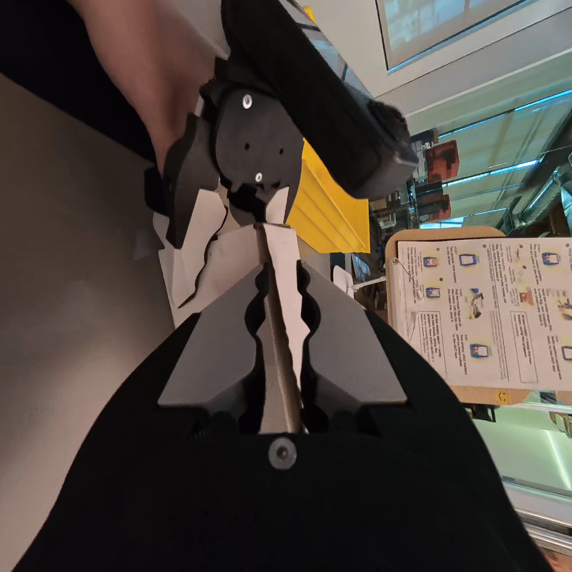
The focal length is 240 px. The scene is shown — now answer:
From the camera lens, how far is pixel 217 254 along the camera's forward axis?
0.17 m

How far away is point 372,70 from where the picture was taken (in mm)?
2649

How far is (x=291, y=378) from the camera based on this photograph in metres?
0.16

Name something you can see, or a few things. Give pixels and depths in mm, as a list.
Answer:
- yellow bin [325,216]: 344 mm

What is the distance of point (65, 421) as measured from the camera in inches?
5.71

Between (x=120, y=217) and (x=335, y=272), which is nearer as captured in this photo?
(x=120, y=217)

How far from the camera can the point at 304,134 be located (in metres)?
0.10

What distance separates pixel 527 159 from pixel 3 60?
6.11 metres

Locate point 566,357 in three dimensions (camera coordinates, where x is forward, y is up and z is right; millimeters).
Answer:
(430, -128, 502)

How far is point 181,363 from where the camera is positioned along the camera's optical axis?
0.244 feet

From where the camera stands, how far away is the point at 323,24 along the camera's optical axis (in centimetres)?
226.1

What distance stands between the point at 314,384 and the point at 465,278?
53.5 cm

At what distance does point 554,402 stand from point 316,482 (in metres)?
5.03

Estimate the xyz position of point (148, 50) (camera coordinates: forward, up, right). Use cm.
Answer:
(12.6, 12.4, -7.2)

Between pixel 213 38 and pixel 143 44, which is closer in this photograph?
pixel 143 44

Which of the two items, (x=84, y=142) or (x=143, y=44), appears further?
(x=84, y=142)

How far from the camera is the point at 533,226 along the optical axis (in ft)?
15.28

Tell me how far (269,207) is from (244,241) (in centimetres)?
4.8
